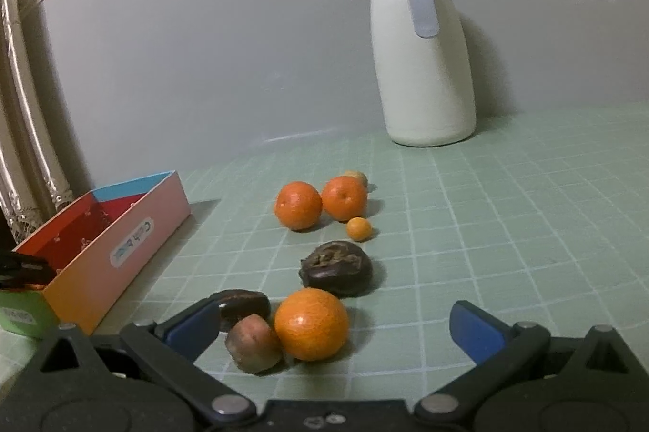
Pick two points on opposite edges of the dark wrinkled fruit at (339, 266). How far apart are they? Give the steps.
Physical size ≈ 4.6 cm
Opposite edges: (304, 258), (372, 275)
Size in pixels = √((372 − 304)² + (275 − 258)²) = 70 px
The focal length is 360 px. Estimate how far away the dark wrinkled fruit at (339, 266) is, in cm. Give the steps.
Distance from the camera = focal length × physical size / size in pixels = 360 × 4.6 / 70 = 23.7 cm
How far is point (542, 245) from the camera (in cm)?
22.8
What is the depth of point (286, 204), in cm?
31.3
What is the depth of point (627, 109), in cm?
45.4
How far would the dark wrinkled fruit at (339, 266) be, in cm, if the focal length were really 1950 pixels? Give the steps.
Distance from the camera = focal length × physical size / size in pixels = 1950 × 4.6 / 70 = 128.1 cm
